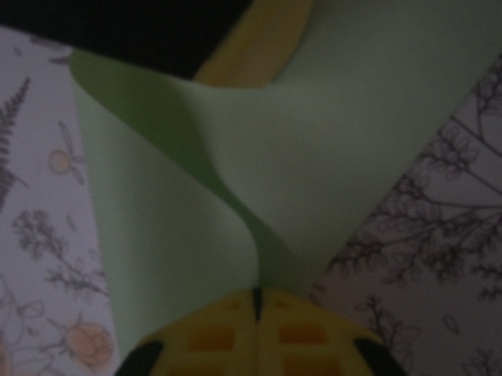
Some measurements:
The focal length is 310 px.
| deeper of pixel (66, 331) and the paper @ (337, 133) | pixel (66, 331) |
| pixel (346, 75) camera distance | 8.3 centimeters |
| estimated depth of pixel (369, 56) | 8.2 centimeters |
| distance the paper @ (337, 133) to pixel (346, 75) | 1.6 centimeters |
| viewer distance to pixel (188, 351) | 6.2 centimeters |
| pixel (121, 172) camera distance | 9.8 centimeters |
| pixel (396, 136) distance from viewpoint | 8.3 centimeters |
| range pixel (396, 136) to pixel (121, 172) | 8.3 centimeters |
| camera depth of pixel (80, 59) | 9.9 centimeters |
